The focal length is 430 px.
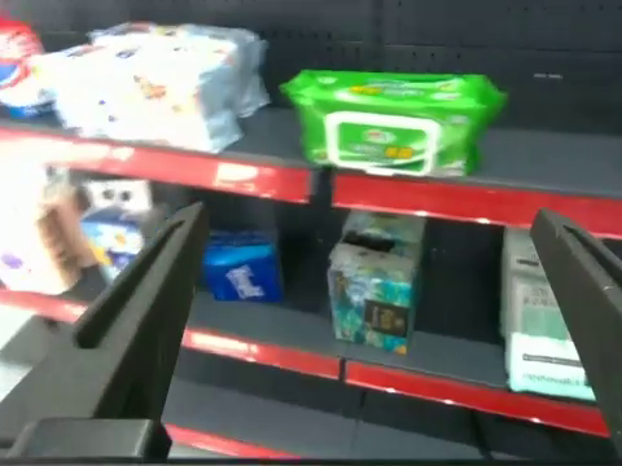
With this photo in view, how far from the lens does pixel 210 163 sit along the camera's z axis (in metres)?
0.546

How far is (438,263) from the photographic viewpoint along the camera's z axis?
91.7 cm

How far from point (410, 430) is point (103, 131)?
88.1 cm

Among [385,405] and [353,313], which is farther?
[385,405]

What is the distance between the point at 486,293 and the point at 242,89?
599 millimetres

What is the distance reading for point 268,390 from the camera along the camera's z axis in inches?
43.52

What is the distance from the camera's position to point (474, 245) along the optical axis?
873 millimetres

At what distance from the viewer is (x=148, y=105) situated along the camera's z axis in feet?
1.734

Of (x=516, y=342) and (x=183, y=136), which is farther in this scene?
(x=516, y=342)

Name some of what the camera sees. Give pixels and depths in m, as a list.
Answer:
- green wipes pack (390,119): 0.428 m

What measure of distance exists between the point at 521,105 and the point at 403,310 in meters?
0.349

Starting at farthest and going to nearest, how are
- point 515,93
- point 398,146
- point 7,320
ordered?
point 7,320 > point 515,93 > point 398,146

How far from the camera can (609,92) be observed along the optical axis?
2.000 feet

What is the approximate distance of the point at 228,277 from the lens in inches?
32.80

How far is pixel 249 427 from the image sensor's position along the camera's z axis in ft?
3.381

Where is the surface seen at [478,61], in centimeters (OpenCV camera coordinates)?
(26.1, -26.6, 65.1)

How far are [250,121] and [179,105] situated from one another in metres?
0.119

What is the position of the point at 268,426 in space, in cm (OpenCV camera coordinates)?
(-9.8, 46.3, 102.9)
